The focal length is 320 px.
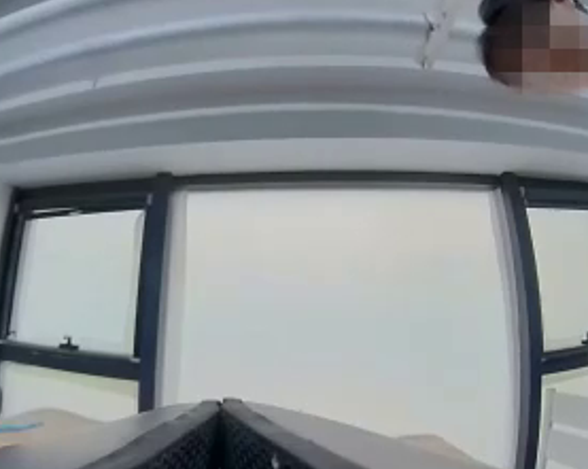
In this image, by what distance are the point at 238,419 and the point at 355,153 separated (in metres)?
1.323

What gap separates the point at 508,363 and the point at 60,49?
7.378ft

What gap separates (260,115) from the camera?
4.031ft

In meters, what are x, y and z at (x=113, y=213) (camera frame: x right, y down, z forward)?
(-0.874, -0.111, 1.396)

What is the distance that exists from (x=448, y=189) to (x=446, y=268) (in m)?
0.382

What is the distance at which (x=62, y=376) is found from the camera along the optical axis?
45.49 inches

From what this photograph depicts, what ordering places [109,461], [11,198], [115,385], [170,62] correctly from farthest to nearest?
[11,198]
[115,385]
[170,62]
[109,461]

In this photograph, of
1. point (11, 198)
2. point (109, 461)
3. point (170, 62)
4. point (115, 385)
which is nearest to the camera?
point (109, 461)

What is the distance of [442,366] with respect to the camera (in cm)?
131.3

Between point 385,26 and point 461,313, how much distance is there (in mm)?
1178

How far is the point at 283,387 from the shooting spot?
125.6cm

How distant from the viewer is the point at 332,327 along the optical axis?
133.6cm

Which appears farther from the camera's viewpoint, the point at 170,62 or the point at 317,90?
the point at 317,90

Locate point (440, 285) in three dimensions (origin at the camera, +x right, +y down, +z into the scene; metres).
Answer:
(0.657, 0.220, 1.412)

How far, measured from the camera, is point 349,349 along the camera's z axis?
4.312 feet

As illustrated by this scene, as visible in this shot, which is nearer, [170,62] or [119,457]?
[119,457]

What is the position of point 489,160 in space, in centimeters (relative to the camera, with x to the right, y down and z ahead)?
(88.3, -32.9, 137.6)

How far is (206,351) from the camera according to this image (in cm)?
128.3

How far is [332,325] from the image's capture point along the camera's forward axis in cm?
133.9

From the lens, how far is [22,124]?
1.191 meters

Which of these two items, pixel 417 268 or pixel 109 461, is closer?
pixel 109 461

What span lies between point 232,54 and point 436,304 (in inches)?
50.81

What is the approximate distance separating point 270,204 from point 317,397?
871mm
